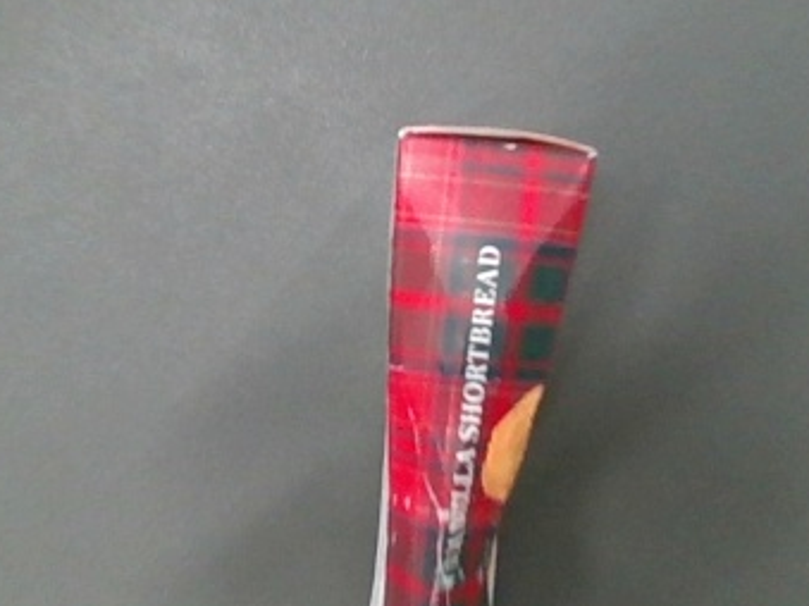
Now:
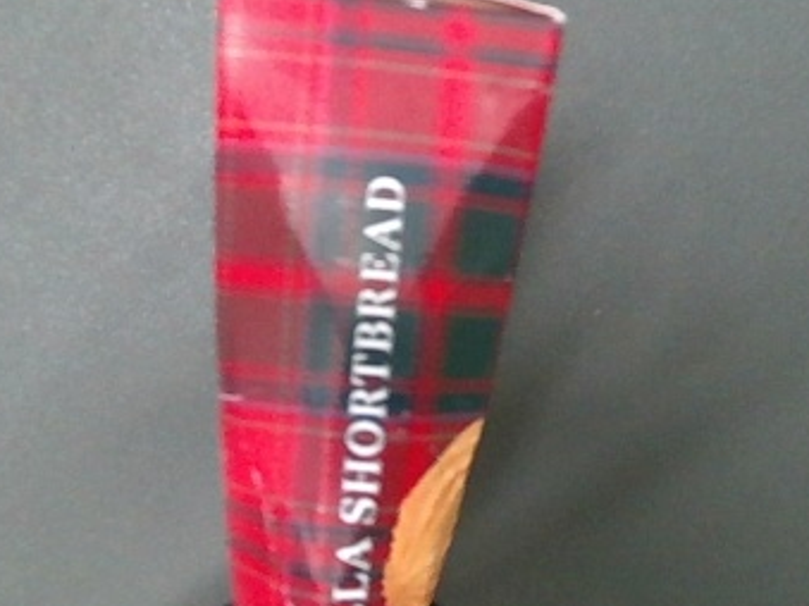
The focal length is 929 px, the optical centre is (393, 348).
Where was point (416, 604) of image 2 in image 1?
moved
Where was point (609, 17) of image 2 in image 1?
[649, 102]
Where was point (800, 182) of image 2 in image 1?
[787, 220]
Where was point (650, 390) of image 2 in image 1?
[675, 371]
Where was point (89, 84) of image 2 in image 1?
[274, 151]
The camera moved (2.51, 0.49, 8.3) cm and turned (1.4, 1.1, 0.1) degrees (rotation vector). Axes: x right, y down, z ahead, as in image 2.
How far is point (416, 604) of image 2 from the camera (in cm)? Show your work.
Same point in image 1: it moved, so can't triangulate
Depth by eye: about 10.6 cm
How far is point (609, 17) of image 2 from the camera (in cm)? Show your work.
Same point in image 1: (649, 102)
Lens distortion: small
With the camera's turn undone = (649, 102) rotated by (-1.4, -1.1, -0.1) degrees = (628, 127)
Disparity in y = 127 - 17 = 110 px
Pixels from centre = 127 - 348 = -221 px
Depth = (focal length * move down - pixels from centre * move ahead) / disparity = (929 * 0.49 - (-221) * 8.3) / 110 = (455.21 - (-1834.3)) / 110 = 2289.51 / 110 = 20.8 cm
